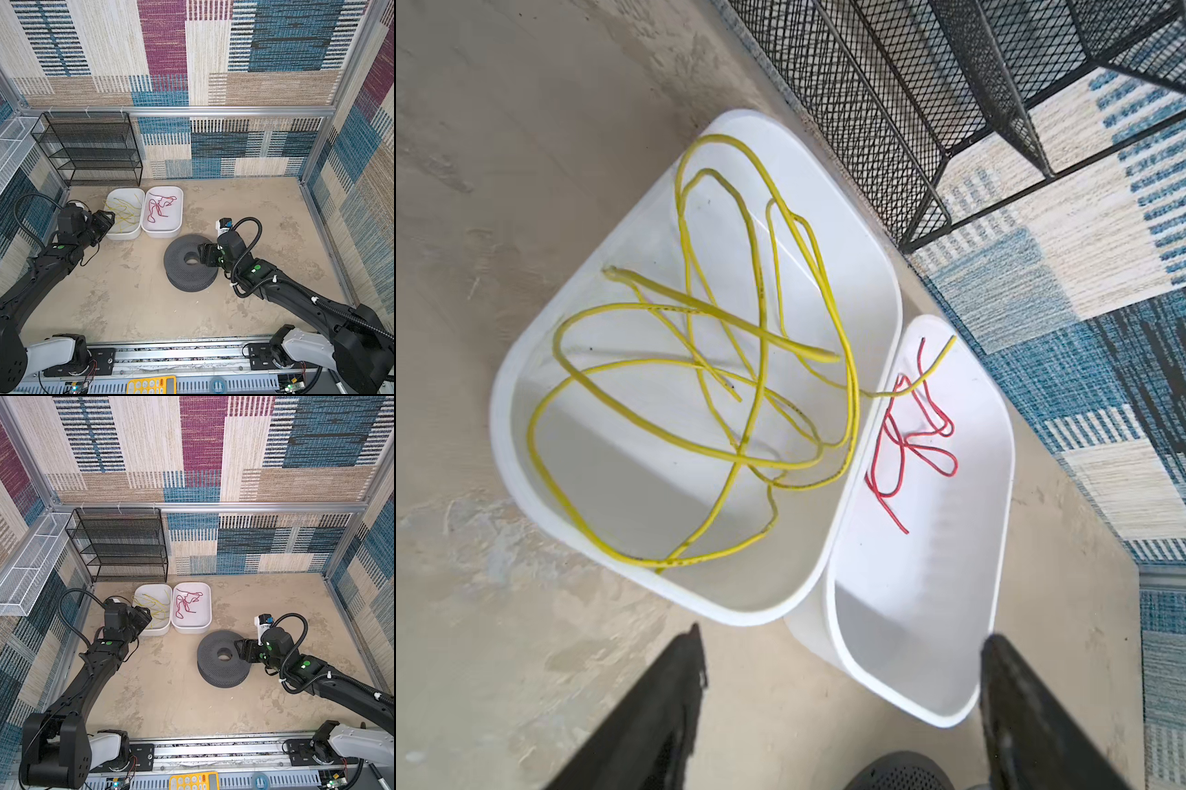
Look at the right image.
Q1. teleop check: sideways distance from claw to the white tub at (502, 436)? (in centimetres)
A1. Left 11.0 centimetres.

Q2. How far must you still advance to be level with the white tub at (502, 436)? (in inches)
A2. About 2.8 inches.

